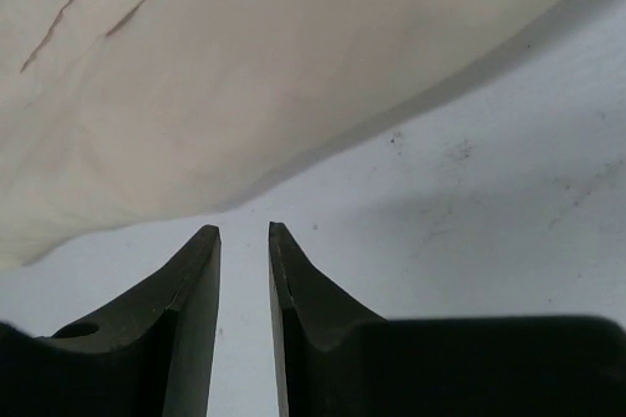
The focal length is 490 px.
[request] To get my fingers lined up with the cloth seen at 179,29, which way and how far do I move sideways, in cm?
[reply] Left by 3.9cm.
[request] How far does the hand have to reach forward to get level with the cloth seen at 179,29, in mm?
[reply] 154mm.
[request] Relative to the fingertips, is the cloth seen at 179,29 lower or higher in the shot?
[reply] Higher.
